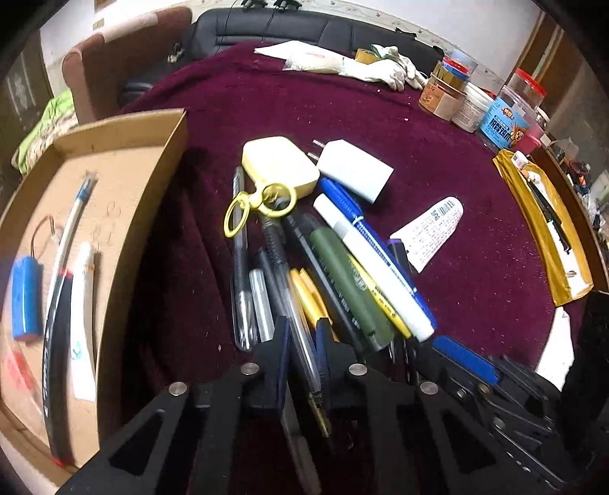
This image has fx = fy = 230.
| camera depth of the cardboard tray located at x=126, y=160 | 16.5 centimetres. |
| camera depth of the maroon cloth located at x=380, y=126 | 27.2 centimetres. |
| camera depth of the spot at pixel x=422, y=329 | 12.2 centimetres. |
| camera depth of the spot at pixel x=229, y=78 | 28.3 centimetres. |
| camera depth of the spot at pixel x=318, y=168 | 18.2 centimetres. |
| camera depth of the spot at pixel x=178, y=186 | 16.7 centimetres. |
